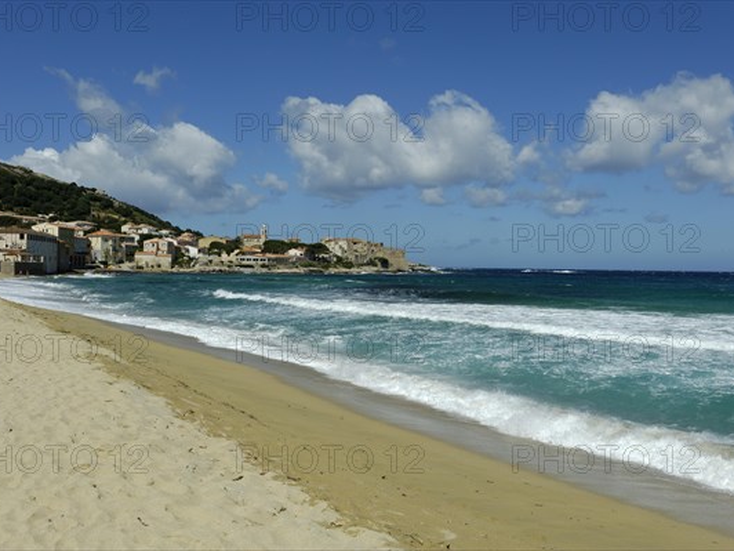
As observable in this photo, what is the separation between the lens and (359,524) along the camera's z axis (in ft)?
18.0

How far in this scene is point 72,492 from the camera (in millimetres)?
5694

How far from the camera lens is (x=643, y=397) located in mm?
12826

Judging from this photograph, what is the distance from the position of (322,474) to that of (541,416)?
19.8 ft

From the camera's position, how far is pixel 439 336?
21885 mm

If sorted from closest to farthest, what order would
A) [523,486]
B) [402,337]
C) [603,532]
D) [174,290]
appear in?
[603,532], [523,486], [402,337], [174,290]

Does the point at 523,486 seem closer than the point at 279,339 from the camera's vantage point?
Yes

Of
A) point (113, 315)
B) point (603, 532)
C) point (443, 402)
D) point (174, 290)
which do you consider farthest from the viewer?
point (174, 290)

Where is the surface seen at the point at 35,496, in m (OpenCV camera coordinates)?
(-3.34, 2.23, 5.58)

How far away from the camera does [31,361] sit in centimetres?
1225

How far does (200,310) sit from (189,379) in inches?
908

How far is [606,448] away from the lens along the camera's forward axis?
9764 mm

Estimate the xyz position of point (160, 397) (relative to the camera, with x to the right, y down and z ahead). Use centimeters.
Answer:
(-367, 216, 984)

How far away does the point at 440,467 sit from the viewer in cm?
796

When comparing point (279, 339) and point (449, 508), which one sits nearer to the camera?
point (449, 508)

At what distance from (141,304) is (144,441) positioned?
110 ft

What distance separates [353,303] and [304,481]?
3239cm

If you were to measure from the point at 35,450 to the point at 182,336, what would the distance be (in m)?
16.3

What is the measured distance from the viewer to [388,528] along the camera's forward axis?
18.0 ft

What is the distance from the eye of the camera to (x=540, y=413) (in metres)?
11.4

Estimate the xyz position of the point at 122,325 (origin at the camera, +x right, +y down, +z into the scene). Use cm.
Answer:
(-1131, 230, 2557)

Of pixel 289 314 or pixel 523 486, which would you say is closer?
pixel 523 486

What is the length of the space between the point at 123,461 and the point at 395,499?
10.7ft
